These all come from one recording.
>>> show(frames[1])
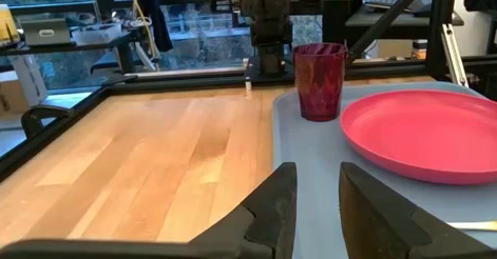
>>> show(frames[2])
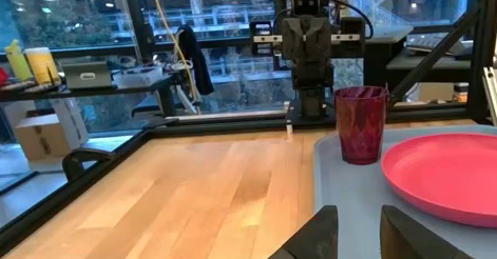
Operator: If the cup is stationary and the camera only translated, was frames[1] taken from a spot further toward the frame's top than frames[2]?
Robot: no
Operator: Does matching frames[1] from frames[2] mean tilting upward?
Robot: no
